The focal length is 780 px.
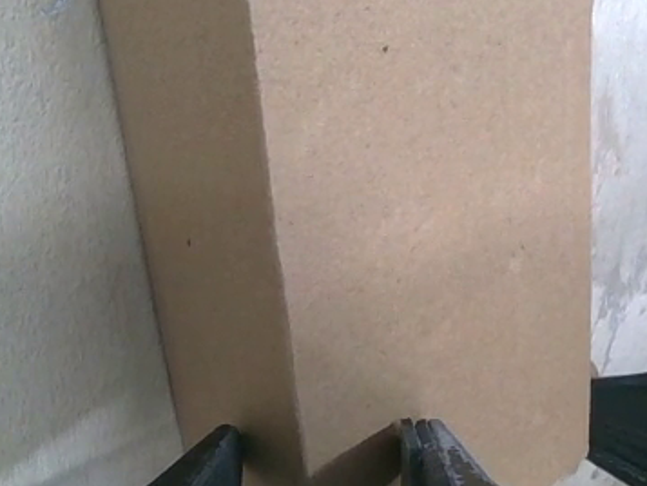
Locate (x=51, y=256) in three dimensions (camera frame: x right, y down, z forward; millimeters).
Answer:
(-51, 3, 149)

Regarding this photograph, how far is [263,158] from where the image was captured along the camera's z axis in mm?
117

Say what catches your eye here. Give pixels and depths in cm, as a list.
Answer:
- paper box [390,135]: 13.2 cm

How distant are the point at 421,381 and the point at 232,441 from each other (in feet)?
0.124

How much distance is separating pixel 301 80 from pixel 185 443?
91 mm

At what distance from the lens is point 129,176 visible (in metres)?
0.157

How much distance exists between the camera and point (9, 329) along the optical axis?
146 mm

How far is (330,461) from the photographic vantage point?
134 millimetres

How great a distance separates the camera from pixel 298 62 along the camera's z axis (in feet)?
0.386

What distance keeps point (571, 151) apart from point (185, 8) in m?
0.089

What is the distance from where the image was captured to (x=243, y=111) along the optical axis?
0.118 meters

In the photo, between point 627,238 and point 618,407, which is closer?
point 618,407

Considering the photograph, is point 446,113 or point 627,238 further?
point 627,238

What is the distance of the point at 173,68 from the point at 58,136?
30mm

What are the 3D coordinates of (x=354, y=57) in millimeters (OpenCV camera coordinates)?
(5, -29, 124)

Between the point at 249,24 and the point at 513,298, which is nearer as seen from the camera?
the point at 249,24

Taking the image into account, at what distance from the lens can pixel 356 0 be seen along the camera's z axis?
0.404 ft

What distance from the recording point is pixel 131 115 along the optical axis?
0.489ft
